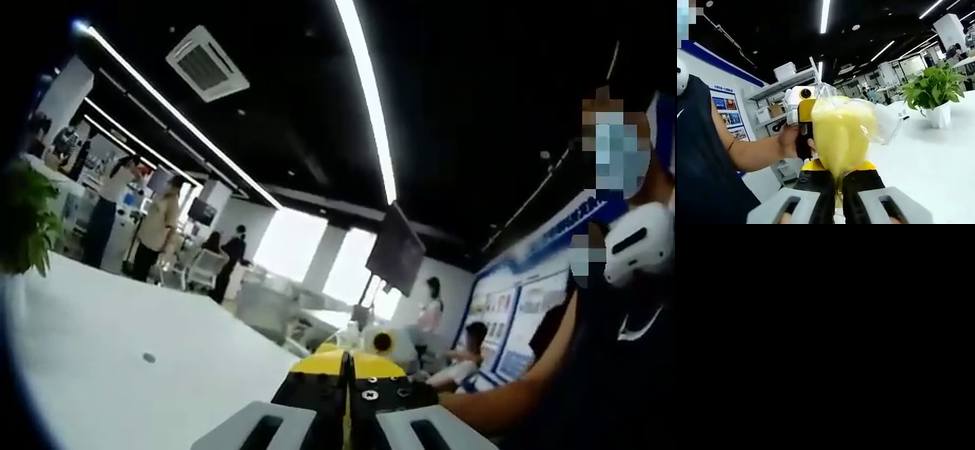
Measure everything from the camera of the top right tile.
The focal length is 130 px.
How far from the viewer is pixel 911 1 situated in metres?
1.808

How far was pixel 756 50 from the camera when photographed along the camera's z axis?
2.398 meters

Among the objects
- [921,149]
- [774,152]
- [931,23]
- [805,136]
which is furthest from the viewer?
[931,23]

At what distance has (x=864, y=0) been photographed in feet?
5.942

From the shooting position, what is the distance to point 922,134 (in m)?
0.544

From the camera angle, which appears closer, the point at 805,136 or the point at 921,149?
the point at 805,136

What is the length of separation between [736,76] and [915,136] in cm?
284.8

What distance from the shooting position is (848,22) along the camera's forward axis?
256.1 centimetres

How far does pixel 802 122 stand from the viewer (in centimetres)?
17.6

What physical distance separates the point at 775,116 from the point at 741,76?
123.7cm

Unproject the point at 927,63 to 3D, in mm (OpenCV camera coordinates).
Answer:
(4361, -2013, 4039)

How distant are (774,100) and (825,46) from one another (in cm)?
213.9

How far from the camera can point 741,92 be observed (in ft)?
7.044

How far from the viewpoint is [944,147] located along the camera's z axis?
1.107 feet

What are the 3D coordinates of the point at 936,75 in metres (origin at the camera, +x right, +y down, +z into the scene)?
(0.494, -0.154, 0.406)

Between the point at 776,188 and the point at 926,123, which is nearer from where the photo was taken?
the point at 926,123

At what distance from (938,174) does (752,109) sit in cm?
283.0

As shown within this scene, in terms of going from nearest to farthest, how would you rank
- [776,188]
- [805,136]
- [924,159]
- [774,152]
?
[805,136]
[774,152]
[924,159]
[776,188]

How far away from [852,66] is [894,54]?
6.692 ft

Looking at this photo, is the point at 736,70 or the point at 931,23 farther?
the point at 931,23

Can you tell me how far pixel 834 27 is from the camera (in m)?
2.637

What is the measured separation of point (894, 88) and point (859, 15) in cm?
360.3

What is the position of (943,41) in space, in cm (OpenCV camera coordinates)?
(464.8, -272.3, 295.0)
